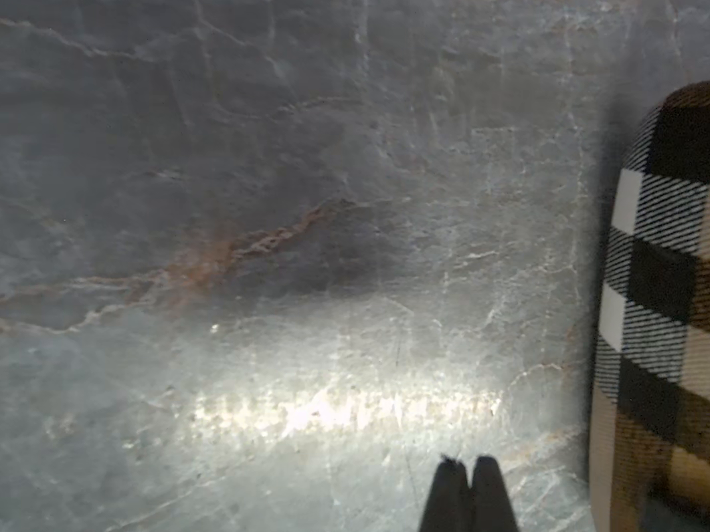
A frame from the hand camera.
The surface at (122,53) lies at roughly 10.5 centimeters from the camera.
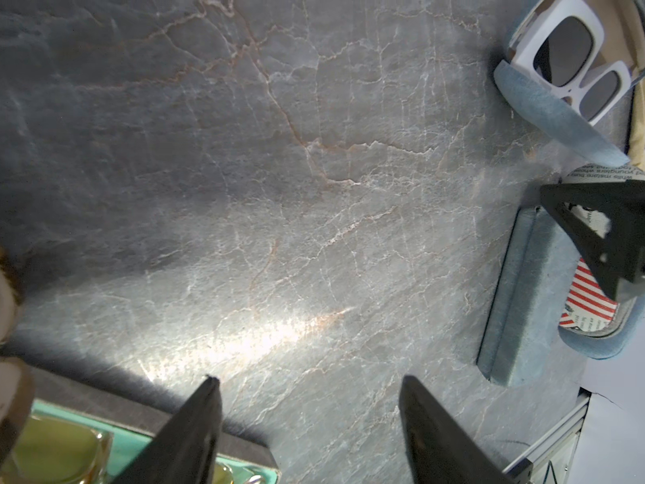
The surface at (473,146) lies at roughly 21.7 centimeters from the camera.
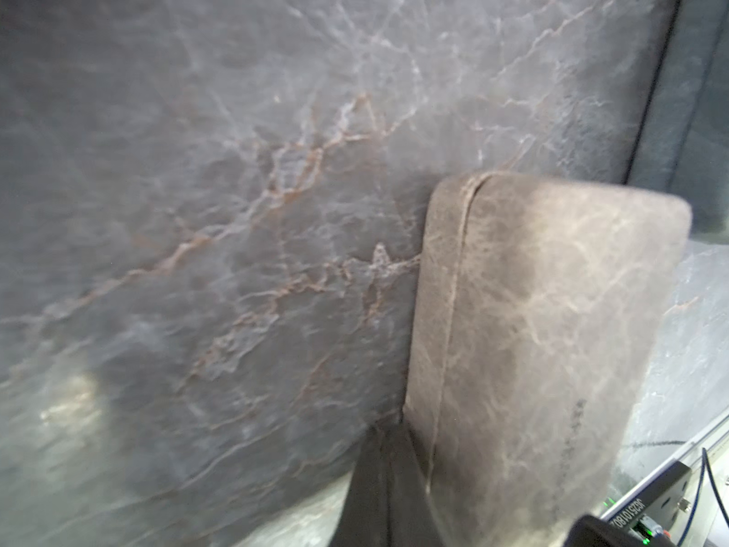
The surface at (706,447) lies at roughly 29.1 centimeters from the camera.
